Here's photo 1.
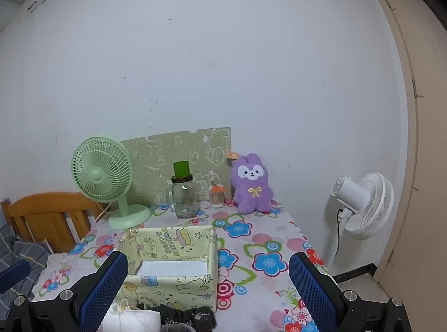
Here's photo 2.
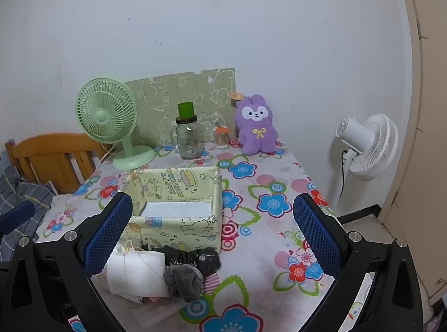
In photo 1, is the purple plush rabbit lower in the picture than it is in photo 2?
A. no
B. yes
B
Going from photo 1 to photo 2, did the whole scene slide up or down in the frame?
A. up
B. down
A
